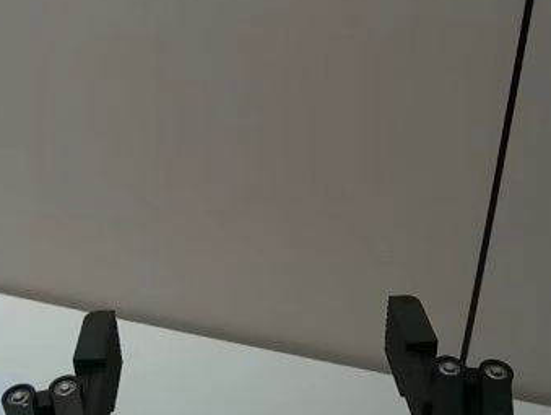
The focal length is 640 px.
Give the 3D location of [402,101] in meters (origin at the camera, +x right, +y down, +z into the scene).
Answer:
(0.083, -0.070, 0.424)

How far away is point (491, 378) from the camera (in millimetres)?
157

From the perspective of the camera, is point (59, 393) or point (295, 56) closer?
point (59, 393)

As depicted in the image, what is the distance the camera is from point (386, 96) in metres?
0.425

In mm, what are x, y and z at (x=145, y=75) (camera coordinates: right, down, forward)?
(-94, -95, 452)

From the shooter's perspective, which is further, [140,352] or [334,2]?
[140,352]

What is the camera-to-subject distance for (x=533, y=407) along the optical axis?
1.526 ft

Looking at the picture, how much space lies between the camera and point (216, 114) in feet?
1.482

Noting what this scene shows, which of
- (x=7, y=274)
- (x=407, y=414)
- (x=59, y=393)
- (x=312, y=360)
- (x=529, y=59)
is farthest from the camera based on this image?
(x=7, y=274)

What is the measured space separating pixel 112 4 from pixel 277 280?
9.29 inches

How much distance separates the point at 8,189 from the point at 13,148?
0.117 feet

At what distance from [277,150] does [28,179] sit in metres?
0.205

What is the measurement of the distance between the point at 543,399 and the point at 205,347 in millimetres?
249

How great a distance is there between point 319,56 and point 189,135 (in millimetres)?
111

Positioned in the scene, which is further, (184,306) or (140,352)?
(184,306)

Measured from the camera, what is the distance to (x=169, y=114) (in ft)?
1.504

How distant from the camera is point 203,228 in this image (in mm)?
486

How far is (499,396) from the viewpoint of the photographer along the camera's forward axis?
154 mm

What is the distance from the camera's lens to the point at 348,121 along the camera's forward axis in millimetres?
436

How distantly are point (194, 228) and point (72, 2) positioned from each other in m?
0.189

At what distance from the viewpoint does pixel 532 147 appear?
420 millimetres

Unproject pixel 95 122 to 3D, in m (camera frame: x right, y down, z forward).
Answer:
(-0.136, -0.064, 0.472)

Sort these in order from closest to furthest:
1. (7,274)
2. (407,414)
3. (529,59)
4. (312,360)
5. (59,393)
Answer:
(59,393)
(529,59)
(407,414)
(312,360)
(7,274)
